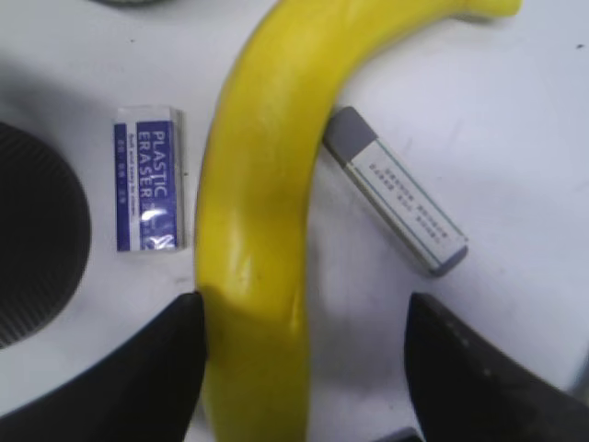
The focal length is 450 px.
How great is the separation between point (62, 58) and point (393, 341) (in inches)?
6.13

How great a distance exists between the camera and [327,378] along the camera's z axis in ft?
0.509

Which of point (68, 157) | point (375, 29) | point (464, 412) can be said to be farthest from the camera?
point (68, 157)

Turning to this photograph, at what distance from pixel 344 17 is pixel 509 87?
0.236ft

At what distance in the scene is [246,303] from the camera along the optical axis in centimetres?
12.4

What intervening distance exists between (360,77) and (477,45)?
0.045 meters

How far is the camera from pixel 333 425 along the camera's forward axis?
0.154m

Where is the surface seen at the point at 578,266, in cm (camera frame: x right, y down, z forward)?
(9.9, 2.2, 16.0)

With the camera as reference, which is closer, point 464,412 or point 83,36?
point 464,412

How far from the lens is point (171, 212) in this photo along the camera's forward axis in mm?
152

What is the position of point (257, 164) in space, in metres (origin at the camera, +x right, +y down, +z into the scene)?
(-0.011, -0.011, 0.128)

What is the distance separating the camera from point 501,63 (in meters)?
0.168

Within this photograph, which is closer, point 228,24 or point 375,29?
point 375,29

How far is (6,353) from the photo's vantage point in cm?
15.6

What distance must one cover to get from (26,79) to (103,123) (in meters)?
0.033

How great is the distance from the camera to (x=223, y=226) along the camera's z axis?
12.7cm

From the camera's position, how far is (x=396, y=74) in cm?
16.7
